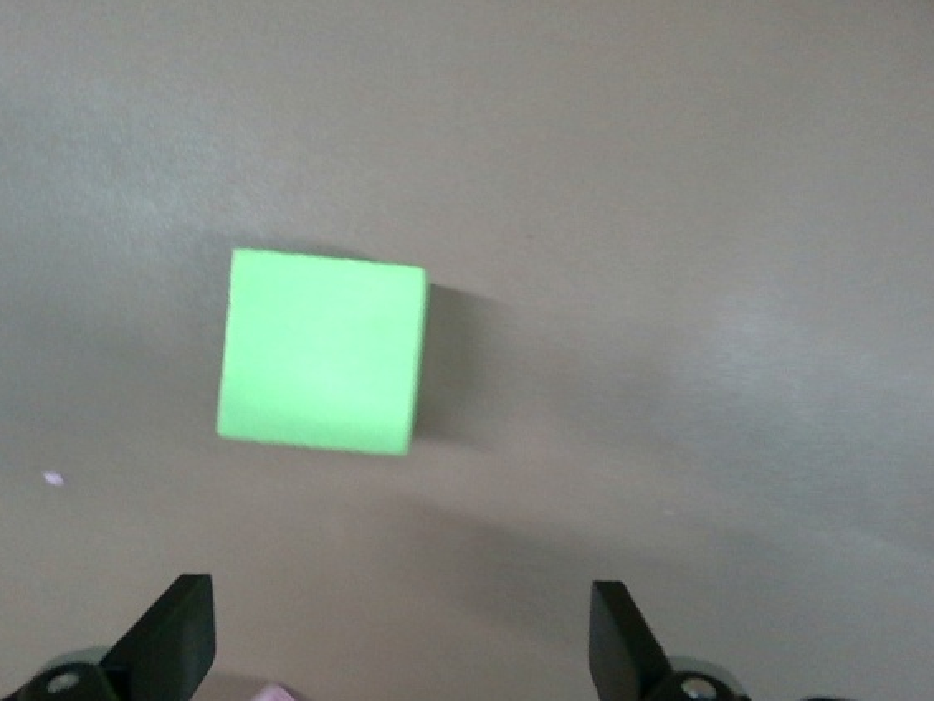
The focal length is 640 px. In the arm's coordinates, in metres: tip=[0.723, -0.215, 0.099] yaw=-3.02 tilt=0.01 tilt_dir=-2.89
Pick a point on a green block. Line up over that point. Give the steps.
Green block: pixel (323, 349)
Going straight down, the gripper lands at: (415, 499)
Gap right in the image: about -0.025 m
Gap up in the image: about 0.067 m
Image right, in the arm's axes = (cos(yaw), sin(yaw)) = (cos(-3.02), sin(-3.02)) = (-0.993, -0.121)
Image up, in the arm's axes = (-sin(yaw), cos(yaw)) = (0.121, -0.993)
Move = gap right * image right + gap up * image up = -0.025 * (-0.993, -0.121) + 0.067 * (0.121, -0.993) = (0.033, -0.064) m
Target = tip + move = (0.723, -0.215) + (0.033, -0.064) = (0.756, -0.279) m
Length of the move = sqrt(0.033^2 + (-0.064)^2) = 0.072 m
Lined up before the move (within 0.02 m)? 0.072 >= 0.02, so no
